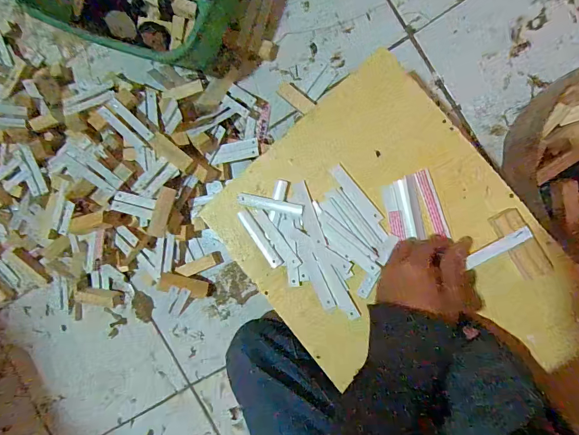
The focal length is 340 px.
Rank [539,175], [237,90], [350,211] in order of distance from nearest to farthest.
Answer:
[350,211] → [539,175] → [237,90]

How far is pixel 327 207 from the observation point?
0.411 m

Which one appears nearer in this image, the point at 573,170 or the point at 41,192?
the point at 573,170

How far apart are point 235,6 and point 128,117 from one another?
239mm

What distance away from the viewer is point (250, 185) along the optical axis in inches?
16.84

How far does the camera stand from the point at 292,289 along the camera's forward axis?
42.3 cm

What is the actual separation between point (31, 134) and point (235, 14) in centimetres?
39.1

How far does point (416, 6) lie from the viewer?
51.0cm

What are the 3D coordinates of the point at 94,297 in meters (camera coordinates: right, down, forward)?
(-0.341, 0.140, 0.600)

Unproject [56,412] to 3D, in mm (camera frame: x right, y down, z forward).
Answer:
(-432, 360, 634)

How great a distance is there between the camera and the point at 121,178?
52.9 cm

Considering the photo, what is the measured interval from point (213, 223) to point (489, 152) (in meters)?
0.410

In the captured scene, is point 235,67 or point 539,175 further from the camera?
point 235,67

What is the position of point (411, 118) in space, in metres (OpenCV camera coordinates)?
(0.140, -0.114, 0.394)

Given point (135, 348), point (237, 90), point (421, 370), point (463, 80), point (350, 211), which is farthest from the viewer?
point (135, 348)

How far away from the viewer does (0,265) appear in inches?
24.85

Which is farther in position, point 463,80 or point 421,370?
point 463,80

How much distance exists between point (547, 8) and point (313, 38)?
328mm

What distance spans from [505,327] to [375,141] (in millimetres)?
257

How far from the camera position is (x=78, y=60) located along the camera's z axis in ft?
2.005

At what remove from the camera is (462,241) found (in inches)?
15.24

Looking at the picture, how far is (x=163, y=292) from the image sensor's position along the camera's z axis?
0.572 meters

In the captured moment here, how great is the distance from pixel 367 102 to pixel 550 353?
34.5 cm
